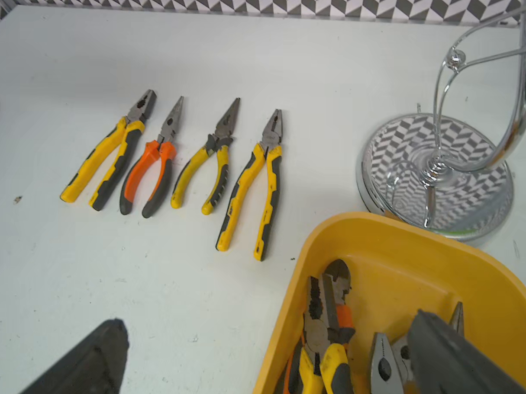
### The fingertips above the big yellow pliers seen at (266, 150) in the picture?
No.

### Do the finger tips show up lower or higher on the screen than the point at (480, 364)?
In the image, the finger tips appear higher than the point at (480, 364).

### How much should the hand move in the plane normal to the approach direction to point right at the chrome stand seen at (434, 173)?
Move the gripper 18.0cm to the right and 5.0cm down.

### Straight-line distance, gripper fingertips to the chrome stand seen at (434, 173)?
It's 26.6cm.

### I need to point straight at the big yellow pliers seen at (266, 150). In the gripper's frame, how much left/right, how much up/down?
It's 1.9cm to the right and 5.5cm down.

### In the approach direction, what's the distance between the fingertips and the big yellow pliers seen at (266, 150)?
Close to 24.9cm.

